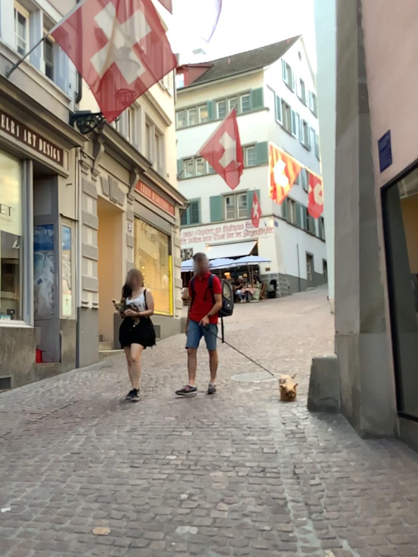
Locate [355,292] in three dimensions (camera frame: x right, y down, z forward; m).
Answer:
(1.20, 0.11, 4.85)

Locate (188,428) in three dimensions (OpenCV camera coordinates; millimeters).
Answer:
(-173, 1273, 5011)

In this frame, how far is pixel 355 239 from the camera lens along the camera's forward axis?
16.2 feet

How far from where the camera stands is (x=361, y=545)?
284 cm

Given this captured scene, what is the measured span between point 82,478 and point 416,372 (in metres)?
2.65

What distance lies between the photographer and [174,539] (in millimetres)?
2917

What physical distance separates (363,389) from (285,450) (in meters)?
0.93

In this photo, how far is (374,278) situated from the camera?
15.8 feet

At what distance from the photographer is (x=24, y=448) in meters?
4.51

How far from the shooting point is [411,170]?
4.21 m

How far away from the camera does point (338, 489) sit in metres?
3.54

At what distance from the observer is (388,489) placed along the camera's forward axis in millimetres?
3505

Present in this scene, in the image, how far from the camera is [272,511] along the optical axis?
3249 millimetres

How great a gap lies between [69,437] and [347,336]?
7.99 ft

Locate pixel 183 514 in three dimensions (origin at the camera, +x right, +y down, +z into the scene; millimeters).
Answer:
(-142, 1286, 3221)
